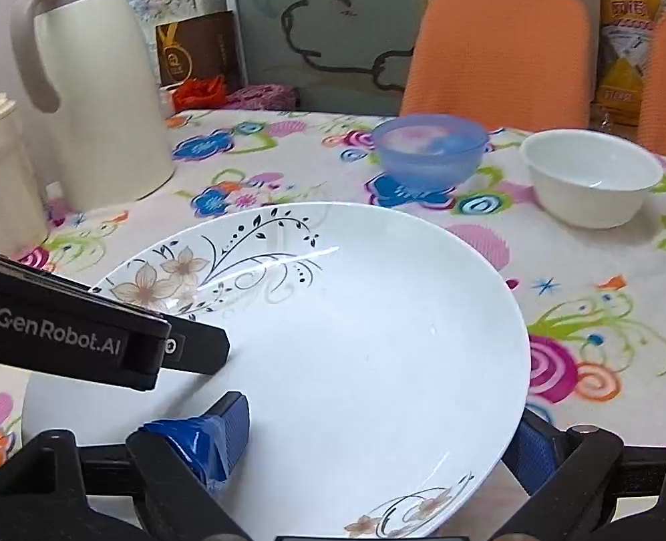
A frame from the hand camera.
between the point at 478,322 and the point at 89,363 which is further from camera
Answer in a sentence.
It's the point at 478,322.
What is the direct line distance between the point at 325,97 and the point at 518,188? A rough figure will do. Tell me briefly.
139 centimetres
what is distance of the point at 316,393 to the camera
A rough figure will do. Tell me briefly.
About 16 centimetres from the camera.
Answer this for the image: the point at 50,65 closer to the camera than the point at 325,97? True or false?
True.
Depth estimate for the point at 417,246, please. A rough figure will do. Tell me briefly.
Somewhere near 19 centimetres.
Estimate, in the real 3D scene, the distance from the point at 89,363 to the point at 478,322. A rough figure will do. Tell me briefly.
About 11 centimetres apart.
What's the depth of the point at 518,188 in this frame? A rough figure will do. Answer in a sentence.
The point at 518,188 sits about 40 centimetres away.
Can you measure the point at 417,246 to the point at 50,65? A rough figure will do. Tell me briefly.
Estimated: 38 centimetres.
